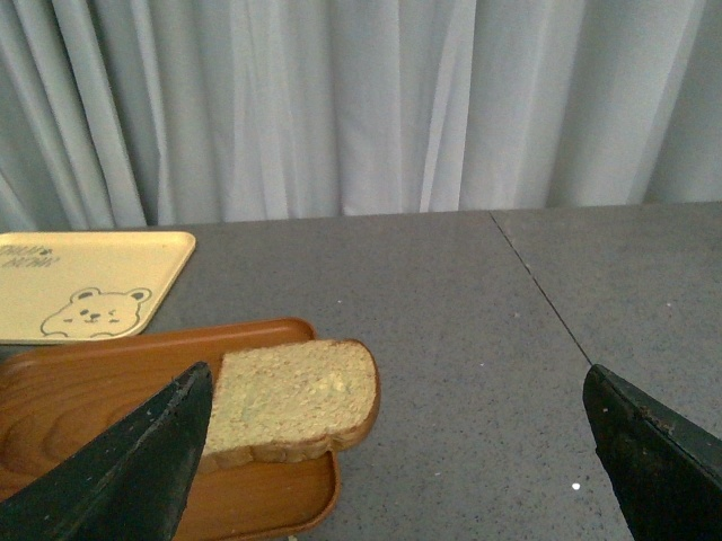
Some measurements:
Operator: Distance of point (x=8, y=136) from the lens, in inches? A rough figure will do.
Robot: Its depth is about 24 inches.
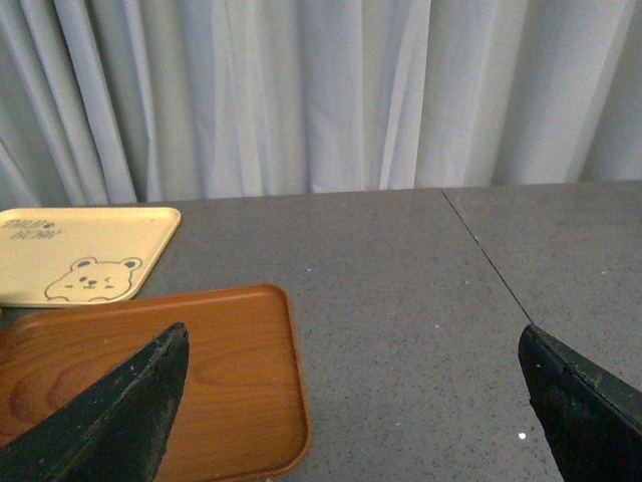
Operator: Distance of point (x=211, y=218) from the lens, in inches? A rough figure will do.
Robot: Its depth is about 25 inches.
